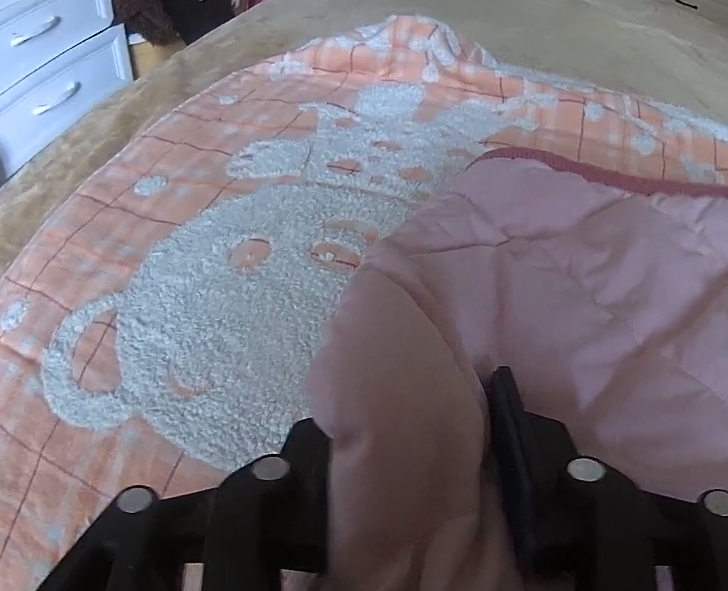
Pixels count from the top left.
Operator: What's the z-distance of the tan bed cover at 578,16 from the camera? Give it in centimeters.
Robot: 67.6cm.
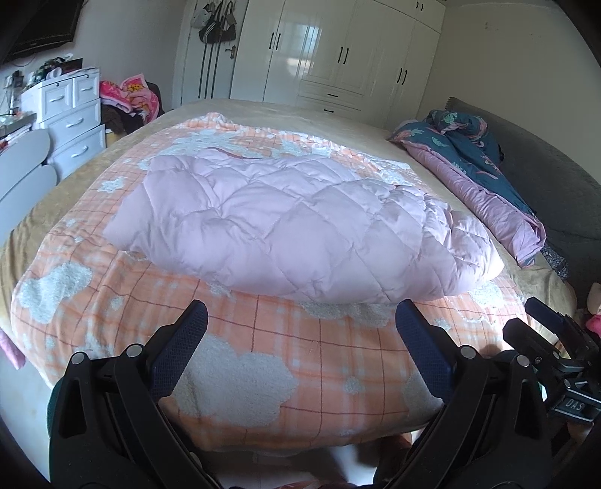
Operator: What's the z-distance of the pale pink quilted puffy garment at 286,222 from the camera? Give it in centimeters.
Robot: 23.3cm.
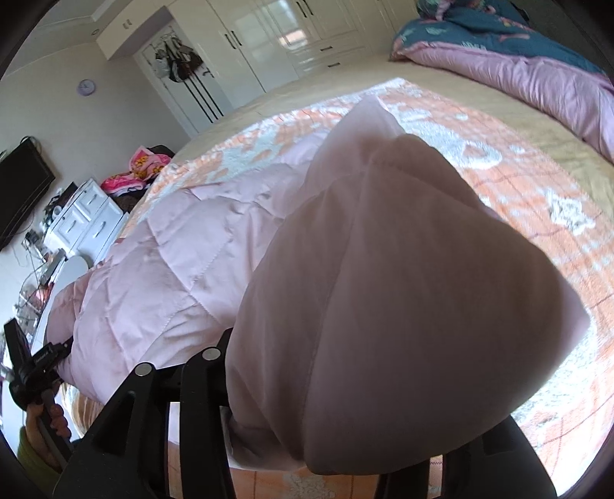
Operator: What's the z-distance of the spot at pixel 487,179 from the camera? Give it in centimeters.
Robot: 18.5cm.
